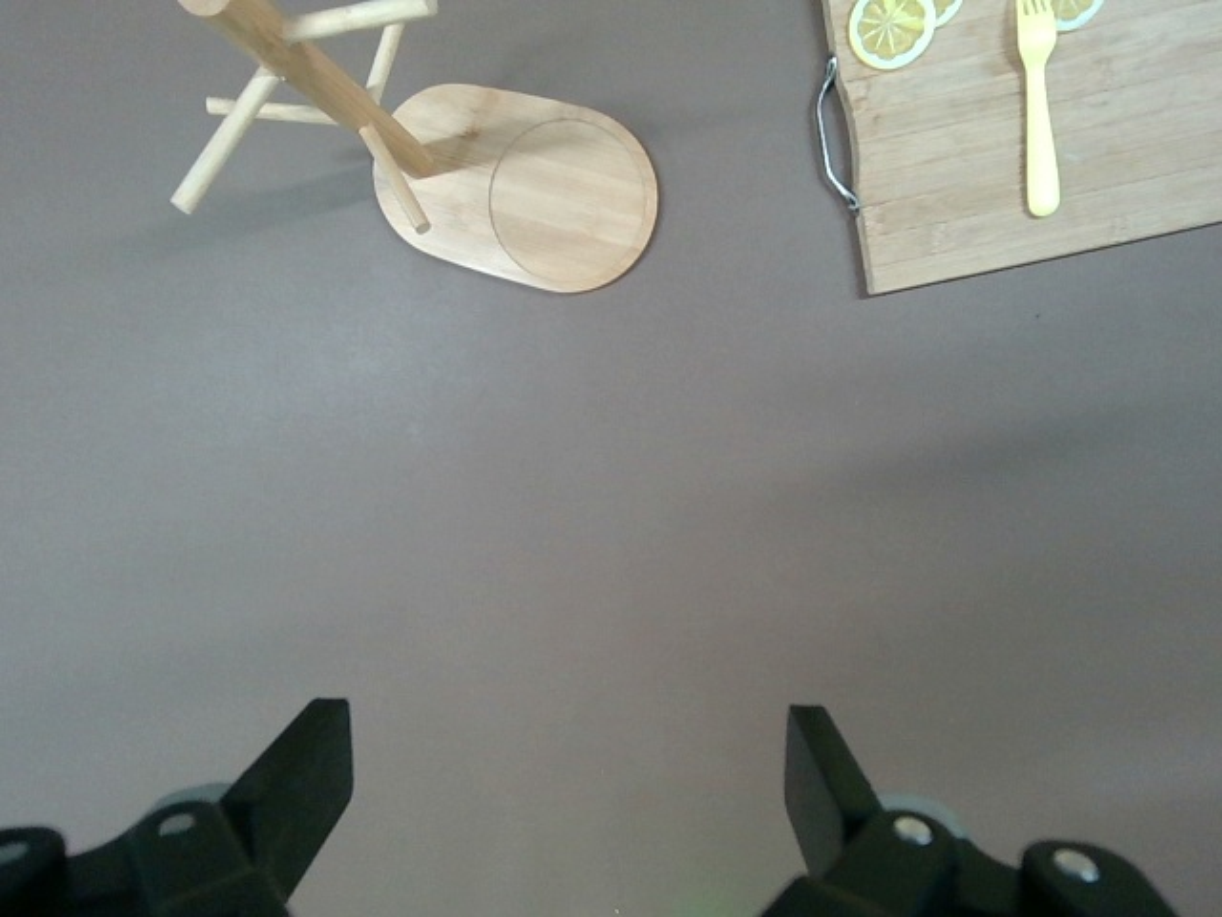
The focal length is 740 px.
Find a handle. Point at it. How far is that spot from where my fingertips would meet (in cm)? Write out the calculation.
Where the fingertips would meet: at (570, 746), depth ≈ 16.4 cm
Handle: at (1041, 151), depth ≈ 53.4 cm
Forward = object depth - fingertip depth = 53.4 - 16.4 = 37.0 cm
Right of the fingertips ≈ 32.0 cm
Down from the fingertips ≈ -29.1 cm
Straight-line distance = √(forward² + right² + down²) = √(37.0² + 32.0² + (-29.1)²) = 56.9 cm
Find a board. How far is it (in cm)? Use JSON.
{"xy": [1135, 77], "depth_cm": 53.2}
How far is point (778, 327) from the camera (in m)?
0.582
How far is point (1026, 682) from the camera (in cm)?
62.1
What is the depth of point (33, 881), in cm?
9.4
